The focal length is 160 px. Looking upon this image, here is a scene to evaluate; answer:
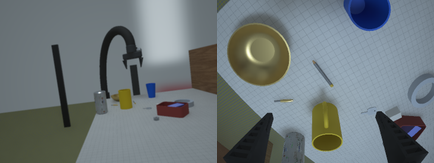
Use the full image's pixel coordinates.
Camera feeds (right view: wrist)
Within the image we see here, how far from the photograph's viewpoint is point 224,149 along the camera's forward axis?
1.75 metres

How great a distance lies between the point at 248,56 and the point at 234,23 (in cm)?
8.3

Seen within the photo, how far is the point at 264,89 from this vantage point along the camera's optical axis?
1.284 ft

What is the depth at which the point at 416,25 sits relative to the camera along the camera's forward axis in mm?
325

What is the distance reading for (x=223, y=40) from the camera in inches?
12.35

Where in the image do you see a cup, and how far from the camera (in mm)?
(368, 8), 282 mm

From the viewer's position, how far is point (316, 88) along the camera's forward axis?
398 millimetres

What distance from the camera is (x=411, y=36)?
1.109ft

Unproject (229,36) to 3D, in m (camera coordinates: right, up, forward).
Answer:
(-0.218, 0.104, 0.310)

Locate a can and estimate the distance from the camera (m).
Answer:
[293,153], 0.409 m

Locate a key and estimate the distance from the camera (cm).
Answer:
[370,111], 44.9 cm

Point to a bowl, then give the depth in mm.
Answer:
(258, 54), 336 mm

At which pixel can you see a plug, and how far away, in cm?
(285,100), 40.5 cm

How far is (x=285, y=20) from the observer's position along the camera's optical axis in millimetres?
306

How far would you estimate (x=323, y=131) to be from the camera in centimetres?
33.9

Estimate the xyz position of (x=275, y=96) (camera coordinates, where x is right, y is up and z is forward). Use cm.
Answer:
(-13.2, -3.9, 40.4)

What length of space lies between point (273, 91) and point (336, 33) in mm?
215

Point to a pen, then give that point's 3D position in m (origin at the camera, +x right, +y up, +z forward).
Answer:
[322,73], at (-0.007, 0.018, 0.369)

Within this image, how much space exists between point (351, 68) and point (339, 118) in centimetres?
16.1
